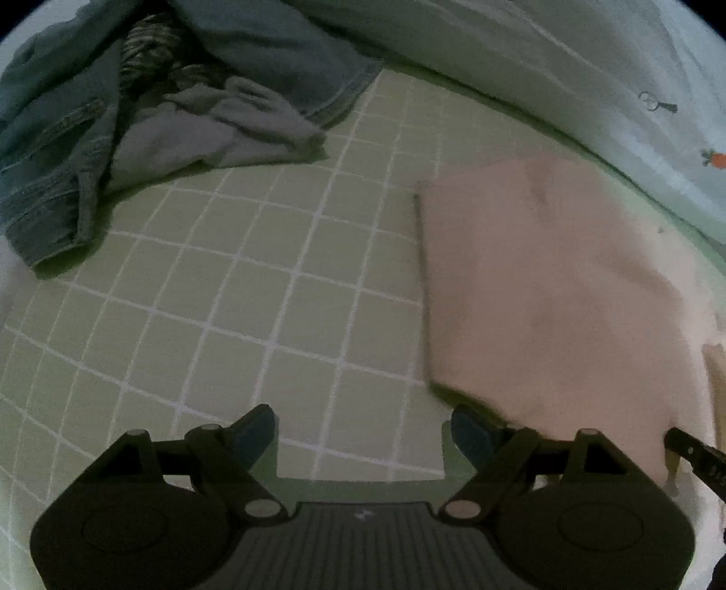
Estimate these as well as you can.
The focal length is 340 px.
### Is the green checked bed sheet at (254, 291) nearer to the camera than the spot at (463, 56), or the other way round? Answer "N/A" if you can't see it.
the green checked bed sheet at (254, 291)

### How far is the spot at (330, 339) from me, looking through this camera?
about 18.7 centimetres

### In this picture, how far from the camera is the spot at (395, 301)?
about 20.3 centimetres

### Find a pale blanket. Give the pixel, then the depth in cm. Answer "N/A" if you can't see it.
(522, 59), 25.4 centimetres

